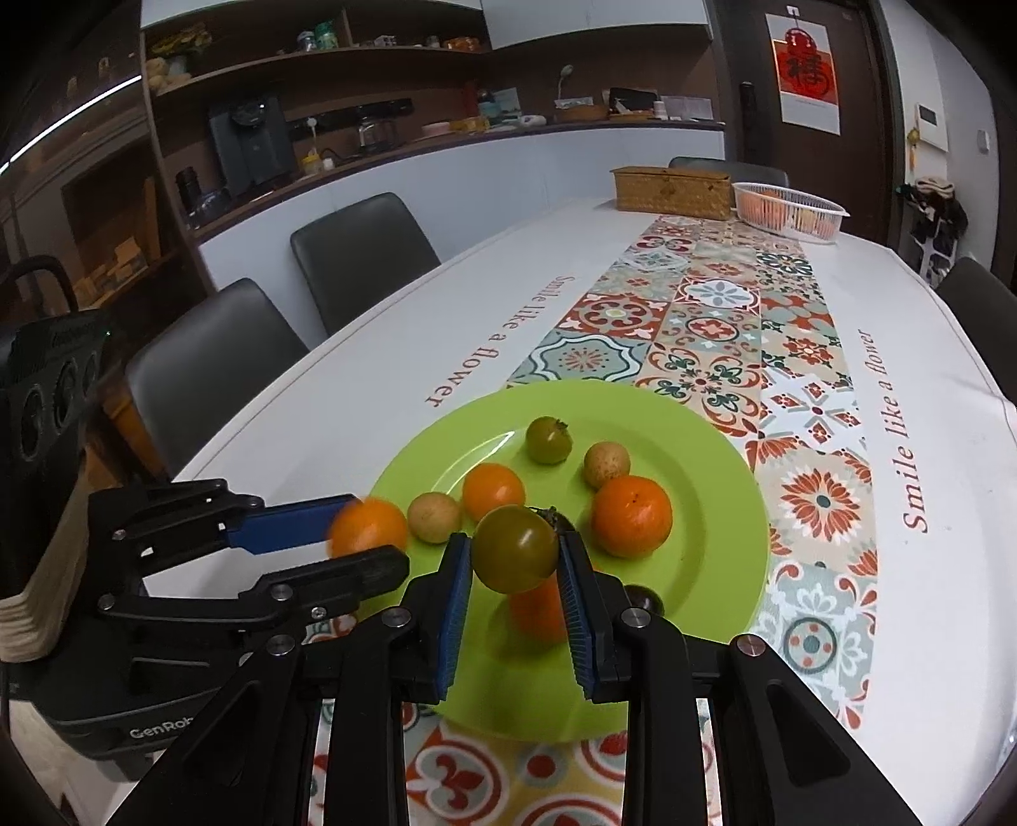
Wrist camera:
<question>Width of the green tomato at <548, 440> please. Report lengths in m. Round it. Number only.</question>
<answer>0.03</answer>
<question>Looking at this photo, what's the depth of the orange fruit at <630, 520>? Report lengths in m. Round it. Number only.</question>
<answer>0.17</answer>
<question>Of the two, the green plate and the tan round fruit at <432, 514>, which is closest to the camera?</question>
<answer>green plate</answer>
